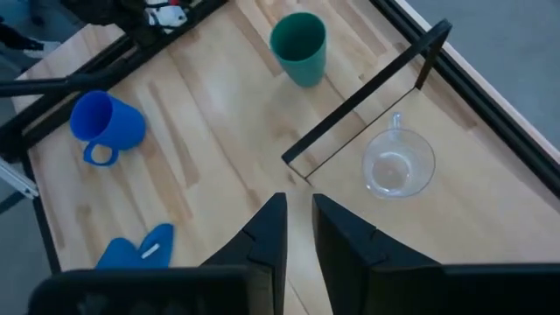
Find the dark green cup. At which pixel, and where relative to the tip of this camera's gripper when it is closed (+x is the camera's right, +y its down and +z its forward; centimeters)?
(298, 48), offset (2.0, -18.5, 32.9)

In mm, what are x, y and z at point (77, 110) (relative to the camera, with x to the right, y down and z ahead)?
(-337, -77, 472)

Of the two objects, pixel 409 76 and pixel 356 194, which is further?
pixel 409 76

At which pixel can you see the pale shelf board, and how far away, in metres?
(490, 218), 0.337 metres

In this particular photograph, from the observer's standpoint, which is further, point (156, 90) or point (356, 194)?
point (156, 90)

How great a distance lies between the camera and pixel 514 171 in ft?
1.25

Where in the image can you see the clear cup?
(398, 166)

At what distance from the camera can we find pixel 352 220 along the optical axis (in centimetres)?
8.2

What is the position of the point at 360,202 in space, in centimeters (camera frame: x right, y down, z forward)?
(10.8, 6.1, 37.6)

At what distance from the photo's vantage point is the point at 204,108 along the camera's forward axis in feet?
1.71

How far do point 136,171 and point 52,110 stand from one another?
26.8cm

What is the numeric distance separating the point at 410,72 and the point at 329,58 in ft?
0.43

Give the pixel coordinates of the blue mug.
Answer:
(104, 122)

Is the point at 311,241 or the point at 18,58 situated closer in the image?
the point at 311,241

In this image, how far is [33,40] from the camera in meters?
1.71

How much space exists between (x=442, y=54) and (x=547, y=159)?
196 mm

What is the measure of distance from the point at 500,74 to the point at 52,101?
1573 mm

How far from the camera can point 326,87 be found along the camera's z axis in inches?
18.57

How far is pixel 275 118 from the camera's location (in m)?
0.48

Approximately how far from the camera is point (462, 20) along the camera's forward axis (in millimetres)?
1301

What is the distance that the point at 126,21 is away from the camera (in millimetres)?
484
